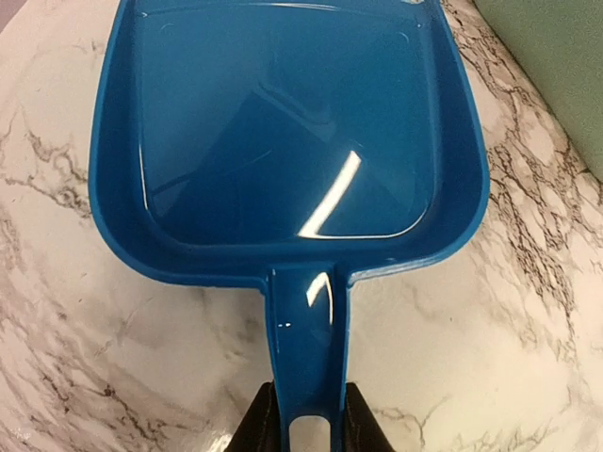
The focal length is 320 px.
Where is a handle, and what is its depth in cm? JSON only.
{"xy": [306, 298], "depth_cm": 7.8}
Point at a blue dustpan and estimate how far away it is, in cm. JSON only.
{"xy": [287, 150], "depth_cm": 10.2}
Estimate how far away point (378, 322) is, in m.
0.115
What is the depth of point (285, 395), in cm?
7.9
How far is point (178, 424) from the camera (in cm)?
10.3
